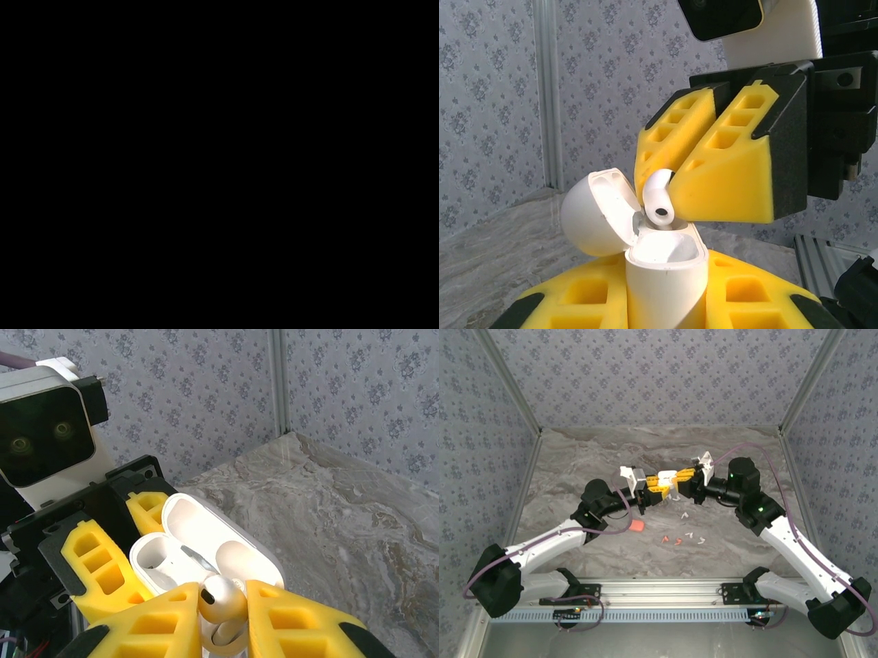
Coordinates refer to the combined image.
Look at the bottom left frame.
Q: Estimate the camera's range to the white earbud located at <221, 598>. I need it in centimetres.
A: 8 cm
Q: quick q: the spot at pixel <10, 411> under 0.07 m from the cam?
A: no
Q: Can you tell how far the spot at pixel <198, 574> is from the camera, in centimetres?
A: 10 cm
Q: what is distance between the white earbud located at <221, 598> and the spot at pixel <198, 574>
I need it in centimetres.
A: 2 cm
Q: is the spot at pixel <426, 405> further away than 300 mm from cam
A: yes
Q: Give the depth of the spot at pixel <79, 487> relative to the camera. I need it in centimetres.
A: 15 cm
